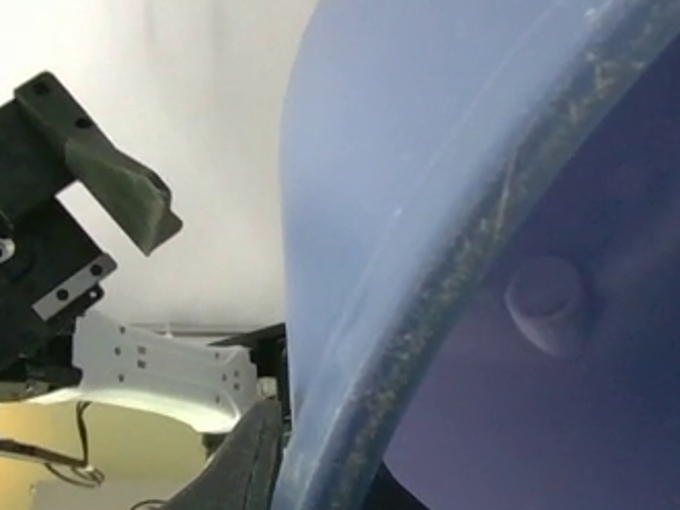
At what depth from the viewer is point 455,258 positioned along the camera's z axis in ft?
0.237

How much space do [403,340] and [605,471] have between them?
0.130 m

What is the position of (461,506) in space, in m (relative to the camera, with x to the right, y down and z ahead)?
(0.024, 0.050, 0.173)

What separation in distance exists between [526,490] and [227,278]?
693mm

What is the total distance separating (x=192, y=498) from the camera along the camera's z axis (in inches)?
3.72

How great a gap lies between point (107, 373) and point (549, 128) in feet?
1.800

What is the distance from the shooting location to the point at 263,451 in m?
0.111

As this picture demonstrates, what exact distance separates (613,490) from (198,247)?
2.240ft

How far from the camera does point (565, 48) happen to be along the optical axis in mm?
69

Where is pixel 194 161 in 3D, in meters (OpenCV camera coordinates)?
(-0.130, -0.082, 0.793)

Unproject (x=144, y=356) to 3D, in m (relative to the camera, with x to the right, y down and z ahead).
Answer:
(-0.136, 0.071, 0.611)

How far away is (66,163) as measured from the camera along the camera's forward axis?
0.416 meters

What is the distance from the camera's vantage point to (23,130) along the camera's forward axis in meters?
0.419

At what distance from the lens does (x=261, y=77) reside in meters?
0.762

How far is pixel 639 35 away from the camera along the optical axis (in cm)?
6.8

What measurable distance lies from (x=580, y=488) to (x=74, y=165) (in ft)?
0.987

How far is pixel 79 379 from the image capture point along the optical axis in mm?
559
